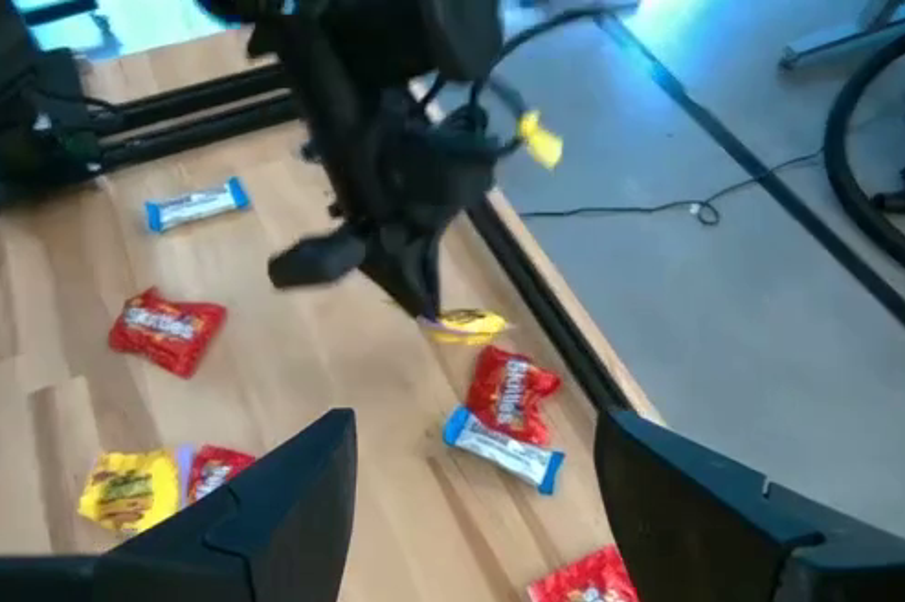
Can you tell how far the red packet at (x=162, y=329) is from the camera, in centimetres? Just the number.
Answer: 48.8
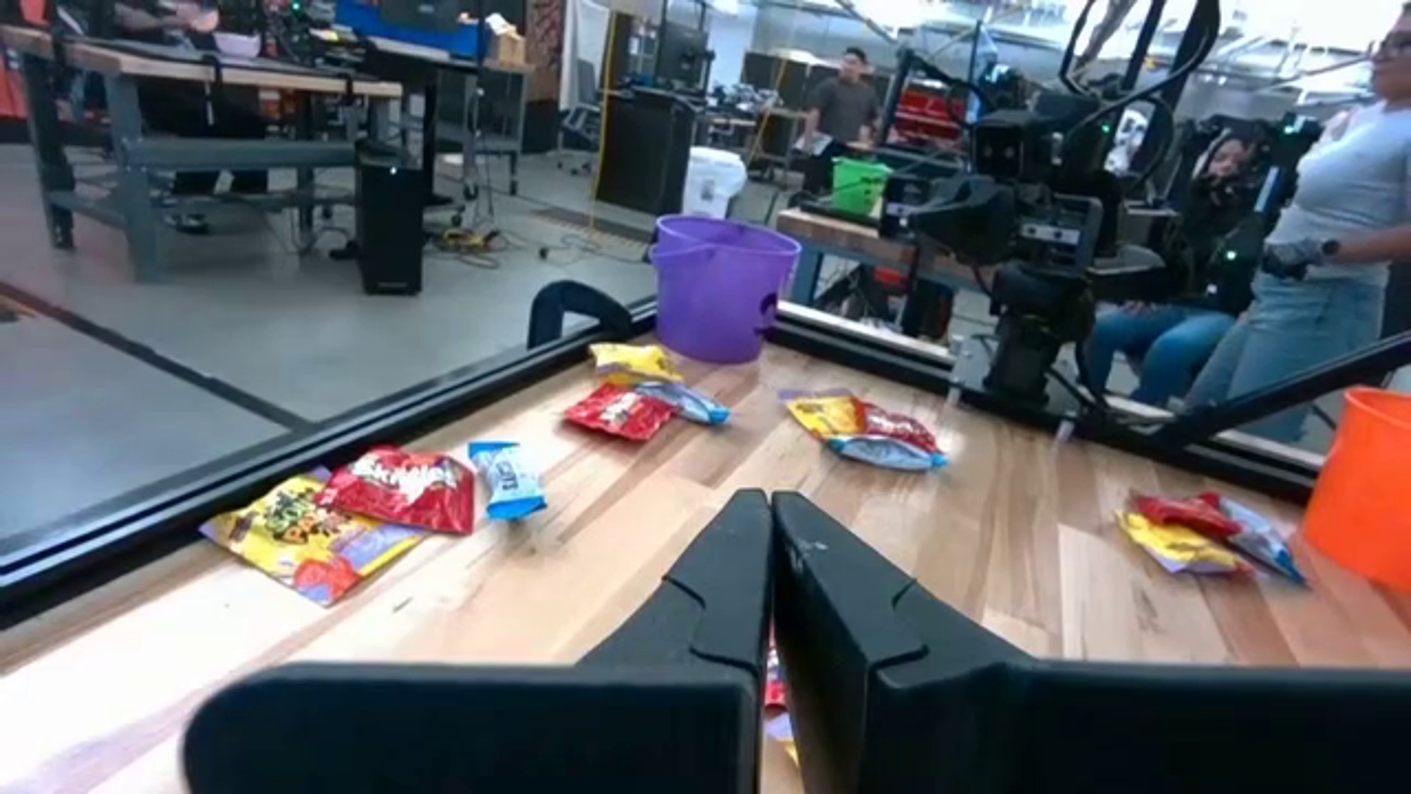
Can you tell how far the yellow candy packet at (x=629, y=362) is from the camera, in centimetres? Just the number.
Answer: 60.4
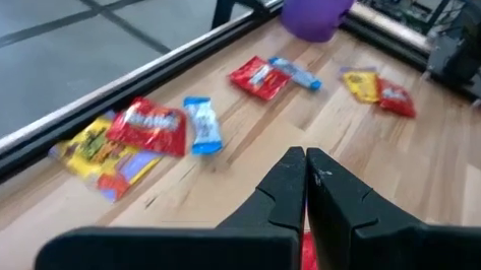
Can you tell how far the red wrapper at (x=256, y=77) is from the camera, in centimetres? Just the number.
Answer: 48.2
